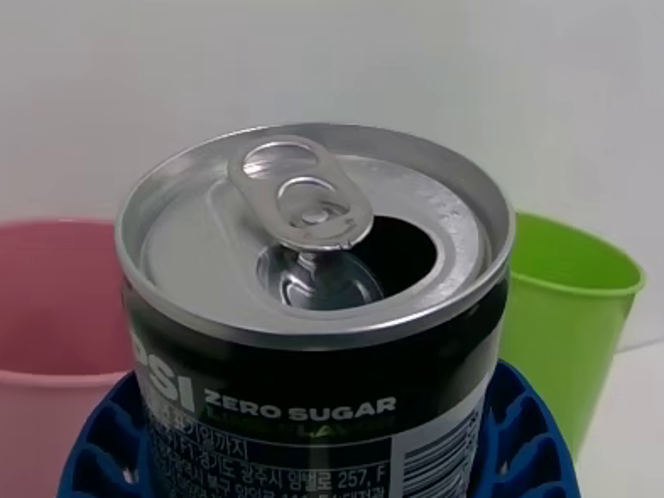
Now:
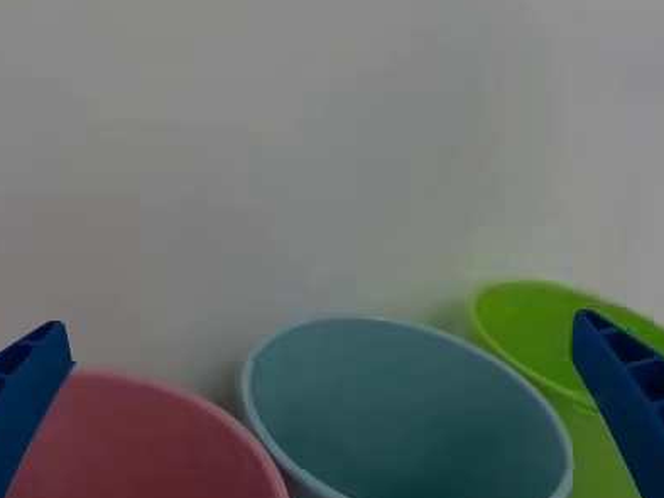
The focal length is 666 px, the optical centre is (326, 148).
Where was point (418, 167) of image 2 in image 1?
[386, 98]
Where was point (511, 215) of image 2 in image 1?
[477, 150]
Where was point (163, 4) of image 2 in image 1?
out of view
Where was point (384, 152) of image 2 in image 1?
[356, 82]
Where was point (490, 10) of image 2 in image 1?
out of view
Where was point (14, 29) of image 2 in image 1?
out of view
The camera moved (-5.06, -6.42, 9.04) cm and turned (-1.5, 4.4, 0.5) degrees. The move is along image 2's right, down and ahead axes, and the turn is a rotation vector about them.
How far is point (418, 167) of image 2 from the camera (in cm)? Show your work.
In image 1: (386, 98)
Lens distortion: small
Corrected for the turn = (386, 98) rotated by (1.5, -4.4, -0.5) degrees = (334, 80)
Parallax in y = 80 − 167 = -87 px
Pixels from centre = 80 − 148 = -68 px
Depth = (focal length × move down − pixels from centre × move ahead) ÷ parallax = (666 × (-6.42) − (-68) × 9.04) ÷ (-87) = (-4275.72 − (-614.72)) ÷ (-87) = -3661 ÷ (-87) = 42.1 cm
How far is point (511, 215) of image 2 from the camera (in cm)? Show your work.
In image 1: (477, 150)
Lens distortion: small
Corrected for the turn = (477, 150) rotated by (1.5, -4.4, -0.5) degrees = (424, 132)
Parallax in x = 424 − 511 = -87 px
Pixels from centre = 424 − 326 = 98 px
Depth = (focal length × move right − pixels from centre × move ahead) ÷ parallax = (666 × (-5.06) − 98 × 9.04) ÷ (-87) = (-3369.96 − 885.92) ÷ (-87) = -4255.88 ÷ (-87) = 48.9 cm
